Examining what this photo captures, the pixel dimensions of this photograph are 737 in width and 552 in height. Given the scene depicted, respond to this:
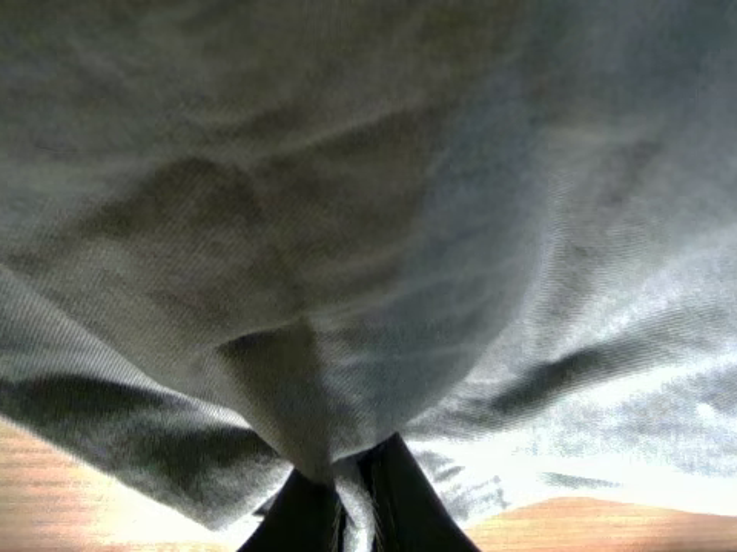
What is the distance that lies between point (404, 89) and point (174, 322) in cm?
5.1

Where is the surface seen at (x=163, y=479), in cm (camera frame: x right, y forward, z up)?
(-4.2, 10.0, -4.1)

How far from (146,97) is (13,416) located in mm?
63

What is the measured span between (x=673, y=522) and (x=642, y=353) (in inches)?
3.94

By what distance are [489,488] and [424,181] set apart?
87 millimetres

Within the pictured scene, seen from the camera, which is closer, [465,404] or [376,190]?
[376,190]

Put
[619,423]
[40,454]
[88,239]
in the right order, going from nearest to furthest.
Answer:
[88,239]
[40,454]
[619,423]

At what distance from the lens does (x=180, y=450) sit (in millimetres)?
97

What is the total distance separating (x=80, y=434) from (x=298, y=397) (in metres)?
0.04

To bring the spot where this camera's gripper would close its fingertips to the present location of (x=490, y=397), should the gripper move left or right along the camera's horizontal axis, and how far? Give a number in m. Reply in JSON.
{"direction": "right", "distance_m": 0.029}

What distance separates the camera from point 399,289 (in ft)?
0.27

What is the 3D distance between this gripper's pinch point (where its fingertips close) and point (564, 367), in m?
0.05

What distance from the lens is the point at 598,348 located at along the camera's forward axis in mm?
103

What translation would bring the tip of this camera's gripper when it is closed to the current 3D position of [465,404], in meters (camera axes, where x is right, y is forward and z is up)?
(0.024, 0.010, 0.007)

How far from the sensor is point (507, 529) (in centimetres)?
14.6

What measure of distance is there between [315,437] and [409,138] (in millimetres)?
53

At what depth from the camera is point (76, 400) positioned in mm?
87

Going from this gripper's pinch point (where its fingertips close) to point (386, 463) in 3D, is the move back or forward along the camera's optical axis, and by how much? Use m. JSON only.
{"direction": "back", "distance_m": 0.020}

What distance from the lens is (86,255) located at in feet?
0.24

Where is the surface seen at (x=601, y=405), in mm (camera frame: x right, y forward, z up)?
(51, 110, -29)

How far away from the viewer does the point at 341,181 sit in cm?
7.3

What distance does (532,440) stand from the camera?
4.41 inches

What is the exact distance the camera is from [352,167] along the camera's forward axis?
0.07 m

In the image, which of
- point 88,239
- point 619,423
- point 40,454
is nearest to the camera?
point 88,239

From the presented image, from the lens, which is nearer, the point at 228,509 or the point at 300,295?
the point at 300,295

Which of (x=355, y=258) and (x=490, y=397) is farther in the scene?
(x=490, y=397)

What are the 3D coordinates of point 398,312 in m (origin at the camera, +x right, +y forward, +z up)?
(0.005, 0.085, -0.006)
